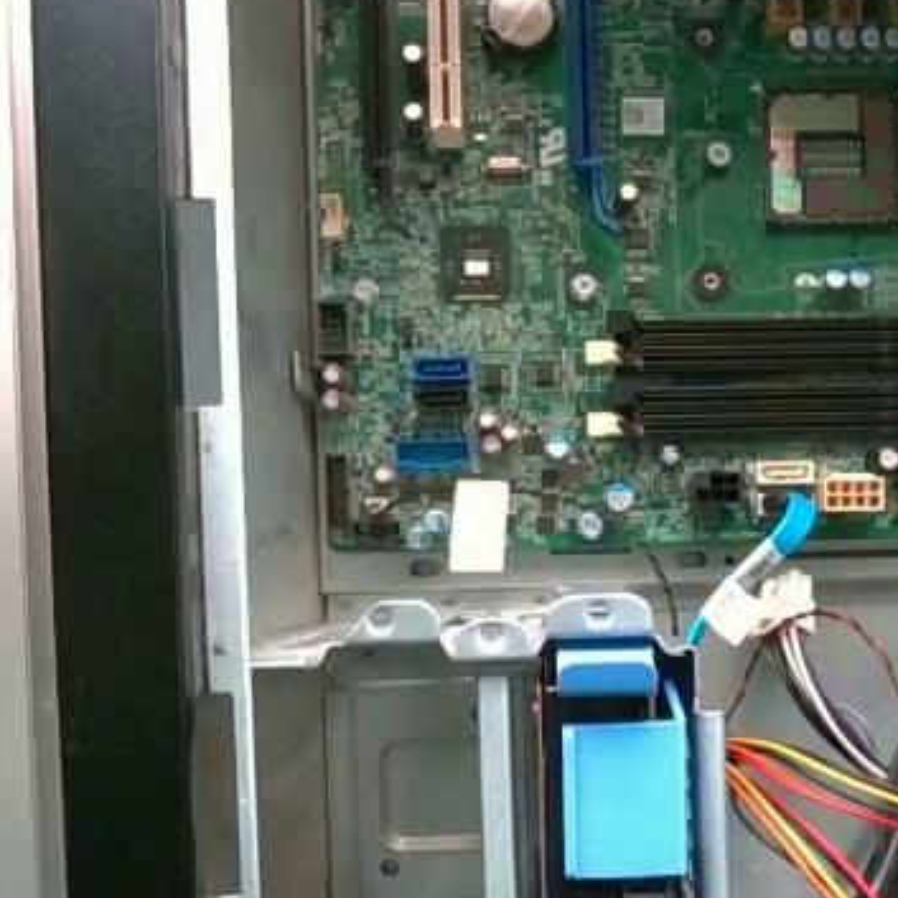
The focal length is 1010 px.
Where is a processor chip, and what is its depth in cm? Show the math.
Location: (833, 141)
Endpoints: (834, 95), (834, 225)
Size in pixels = 225 - 95 = 130 px
Real size ≈ 4.0 cm
Distance = focal length * real size / size in pixels = 1010 * 4.0 / 130 = 31.1 cm
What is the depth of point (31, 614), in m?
0.320
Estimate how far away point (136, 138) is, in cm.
14.6
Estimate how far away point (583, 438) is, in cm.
30.5
